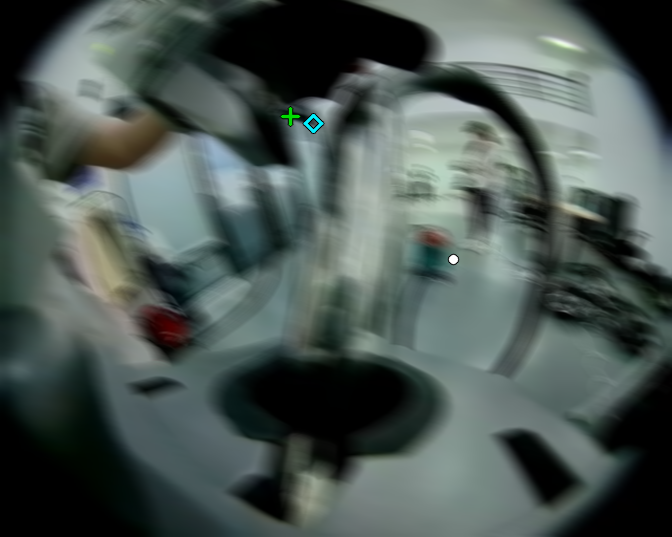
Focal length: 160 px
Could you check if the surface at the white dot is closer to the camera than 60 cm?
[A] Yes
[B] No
[B]
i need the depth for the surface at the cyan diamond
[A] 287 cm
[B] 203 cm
[A]
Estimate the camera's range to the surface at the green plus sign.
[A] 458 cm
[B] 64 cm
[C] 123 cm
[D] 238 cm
[D]
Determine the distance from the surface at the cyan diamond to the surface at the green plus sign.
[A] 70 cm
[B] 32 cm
[A]
